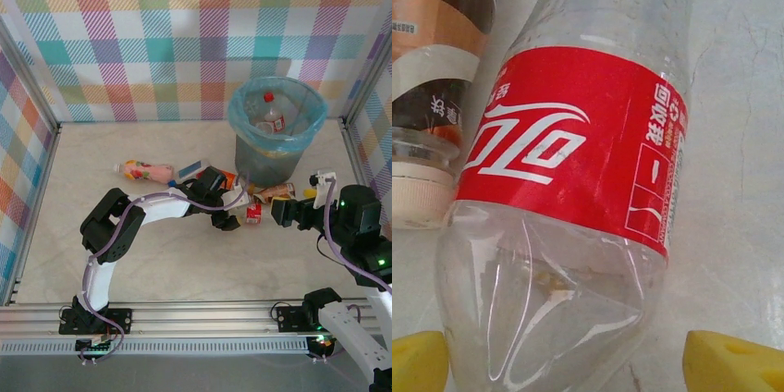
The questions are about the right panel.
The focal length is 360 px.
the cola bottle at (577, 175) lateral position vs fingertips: 0.3 cm to the right
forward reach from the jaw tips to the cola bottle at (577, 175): 1.1 cm
